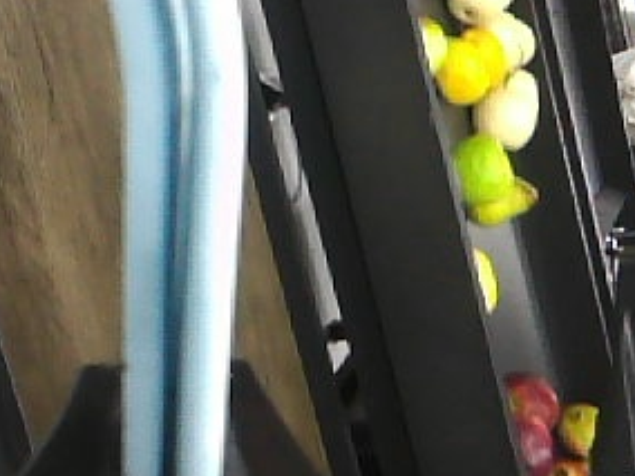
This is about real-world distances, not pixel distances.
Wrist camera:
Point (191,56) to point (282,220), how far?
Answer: About 106.7 cm.
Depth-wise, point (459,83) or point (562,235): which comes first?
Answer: Point (459,83).
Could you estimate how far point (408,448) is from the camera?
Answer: About 117.9 cm.
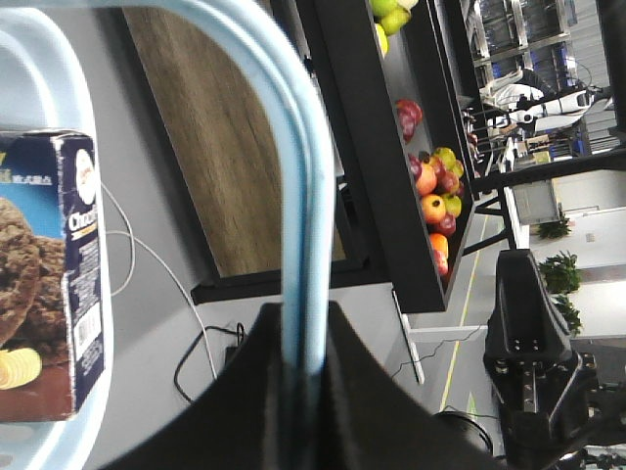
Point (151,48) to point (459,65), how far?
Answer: About 134.6 cm.
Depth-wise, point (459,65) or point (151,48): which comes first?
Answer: Point (151,48).
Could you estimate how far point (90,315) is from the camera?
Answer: About 22.2 cm.
